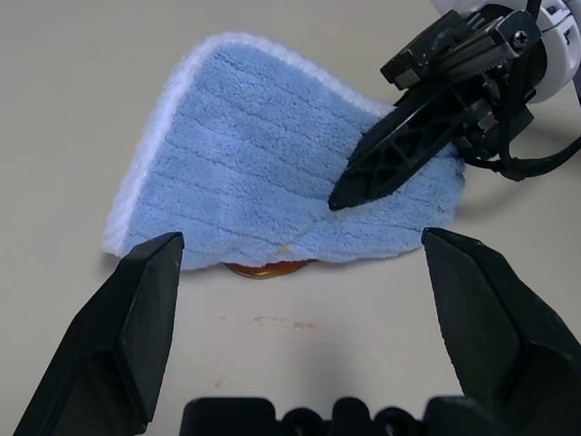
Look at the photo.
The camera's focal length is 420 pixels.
1. is the surface at (465, 275) nearer to camera compared to the surface at (432, 199)
Yes or no?
yes
2. Give the depth of the surface at (488, 268) relative to the camera. In meters, please.
roughly 0.094 m
3. Order the surface at (142, 338) and the surface at (412, 151) by distance to the camera: which is closest?
the surface at (142, 338)
4. i need the depth for the surface at (323, 252)
In meters, please.
roughly 0.223 m
5. From where this photo was taken, how far away is the surface at (78, 378)? In meters, please.
roughly 0.070 m
6. dist the surface at (142, 338) to the surface at (488, 268)? In meters, please.
roughly 0.077 m
7. Could you work out the distance between the surface at (465, 275) and the surface at (323, 252)? In meters, please.
roughly 0.126 m
